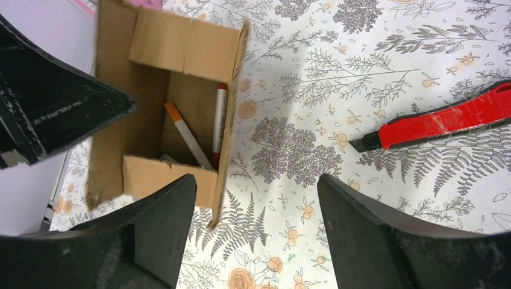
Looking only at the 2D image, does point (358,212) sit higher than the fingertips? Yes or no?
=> No.
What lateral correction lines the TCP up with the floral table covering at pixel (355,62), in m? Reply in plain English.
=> The off-center distance of the floral table covering at pixel (355,62) from the gripper centerline is 0.123 meters right.
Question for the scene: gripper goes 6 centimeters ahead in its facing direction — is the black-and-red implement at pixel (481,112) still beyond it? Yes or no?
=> Yes.
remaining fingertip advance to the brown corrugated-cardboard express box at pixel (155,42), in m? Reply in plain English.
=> Moving straight along its axis, the tool tip reaches the level of the brown corrugated-cardboard express box at pixel (155,42) after 0.139 meters.
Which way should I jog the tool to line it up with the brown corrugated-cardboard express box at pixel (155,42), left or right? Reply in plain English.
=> Measured against the claw, the brown corrugated-cardboard express box at pixel (155,42) lies left.
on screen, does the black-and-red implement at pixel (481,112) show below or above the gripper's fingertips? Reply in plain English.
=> In the image, the black-and-red implement at pixel (481,112) is above the gripper's fingertips.
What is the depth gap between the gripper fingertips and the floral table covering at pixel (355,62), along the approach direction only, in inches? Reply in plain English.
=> Ignoring sideways offset, the floral table covering at pixel (355,62) is ahead of the fingertips along the approach axis by 8.2 inches.
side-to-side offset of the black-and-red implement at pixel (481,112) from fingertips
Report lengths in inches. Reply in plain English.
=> Compared with the fingertips, the black-and-red implement at pixel (481,112) sits off to the side by 8.3 inches right.
